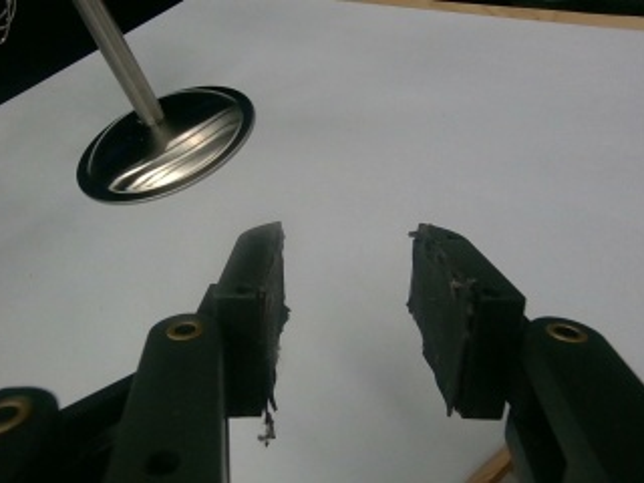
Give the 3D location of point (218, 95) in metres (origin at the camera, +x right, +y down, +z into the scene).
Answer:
(-0.087, -0.122, 0.361)

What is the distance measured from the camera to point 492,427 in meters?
0.161

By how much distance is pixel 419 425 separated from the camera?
16.7 cm

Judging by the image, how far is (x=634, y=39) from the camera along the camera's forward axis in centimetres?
30.2

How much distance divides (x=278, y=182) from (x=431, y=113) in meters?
0.112

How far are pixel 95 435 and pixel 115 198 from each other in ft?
0.876

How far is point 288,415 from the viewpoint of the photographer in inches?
7.04

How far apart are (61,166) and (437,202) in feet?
0.996

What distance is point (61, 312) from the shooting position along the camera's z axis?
24.2cm

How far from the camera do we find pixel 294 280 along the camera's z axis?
22.4cm

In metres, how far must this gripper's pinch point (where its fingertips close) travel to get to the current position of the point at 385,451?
0.090

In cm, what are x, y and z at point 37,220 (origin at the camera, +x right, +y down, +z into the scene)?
(-20.7, -1.5, 30.8)

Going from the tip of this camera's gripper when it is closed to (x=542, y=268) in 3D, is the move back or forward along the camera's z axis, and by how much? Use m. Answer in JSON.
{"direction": "forward", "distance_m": 0.088}

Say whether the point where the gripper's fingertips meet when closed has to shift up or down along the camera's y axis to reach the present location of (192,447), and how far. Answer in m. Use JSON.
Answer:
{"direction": "down", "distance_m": 0.017}

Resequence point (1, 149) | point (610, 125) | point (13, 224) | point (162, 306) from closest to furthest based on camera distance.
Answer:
point (162, 306) → point (610, 125) → point (13, 224) → point (1, 149)

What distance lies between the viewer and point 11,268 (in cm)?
27.8

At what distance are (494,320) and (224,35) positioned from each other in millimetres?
470

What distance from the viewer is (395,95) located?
318 millimetres

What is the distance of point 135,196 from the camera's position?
11.63 inches

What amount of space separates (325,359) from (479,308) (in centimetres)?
12.8

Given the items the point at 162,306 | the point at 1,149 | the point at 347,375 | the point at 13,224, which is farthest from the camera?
the point at 1,149

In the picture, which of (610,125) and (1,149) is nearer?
(610,125)

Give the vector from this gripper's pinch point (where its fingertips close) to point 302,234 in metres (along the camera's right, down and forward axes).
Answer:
(-0.015, -0.010, 0.132)

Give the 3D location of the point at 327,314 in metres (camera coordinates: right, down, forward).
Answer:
(0.002, 0.035, 0.207)

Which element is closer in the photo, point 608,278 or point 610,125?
point 608,278

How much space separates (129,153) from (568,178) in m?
0.290

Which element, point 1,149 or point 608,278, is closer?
point 608,278
